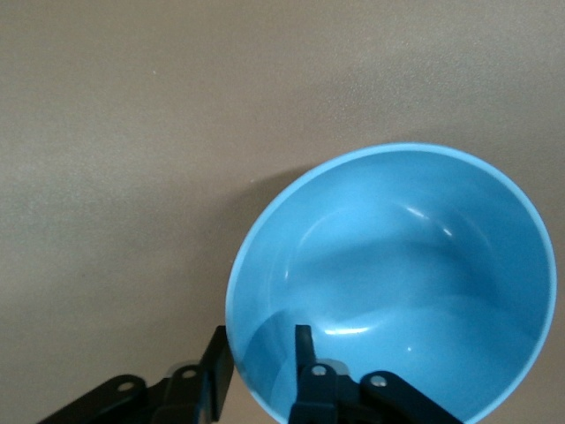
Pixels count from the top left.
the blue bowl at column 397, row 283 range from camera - 18.2 cm
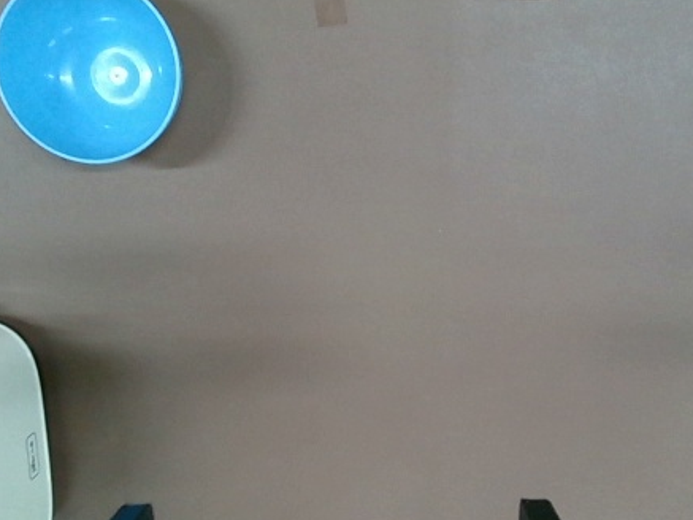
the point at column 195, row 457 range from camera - 57.4 cm
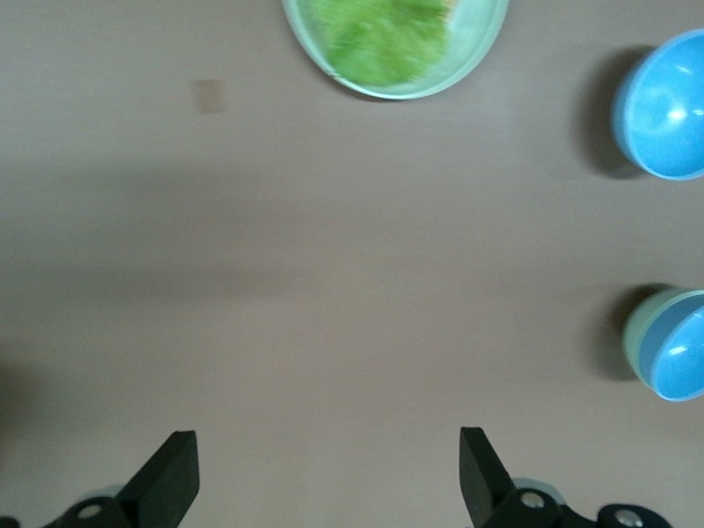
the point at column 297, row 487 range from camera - 56.4 cm
